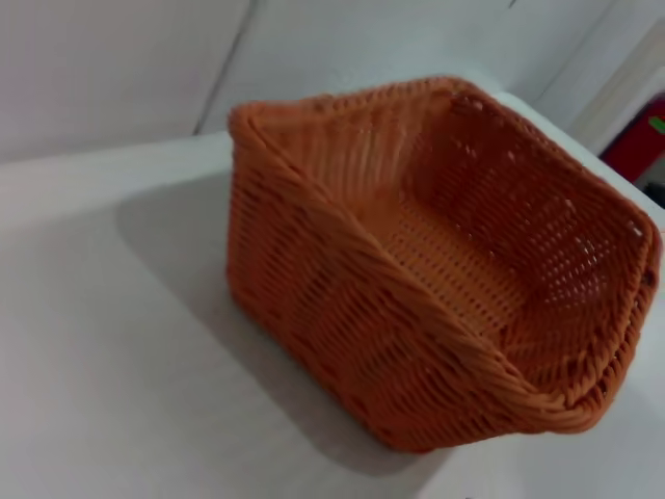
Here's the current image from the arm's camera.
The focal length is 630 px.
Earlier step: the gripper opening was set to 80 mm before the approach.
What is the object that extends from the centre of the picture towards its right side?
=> It is an orange-brown woven basket.
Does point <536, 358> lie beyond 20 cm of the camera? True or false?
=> True.
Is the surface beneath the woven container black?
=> No, it is white.
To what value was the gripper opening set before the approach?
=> The gripper opening was set to 80 mm.
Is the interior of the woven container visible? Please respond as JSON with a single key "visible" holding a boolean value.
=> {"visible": true}
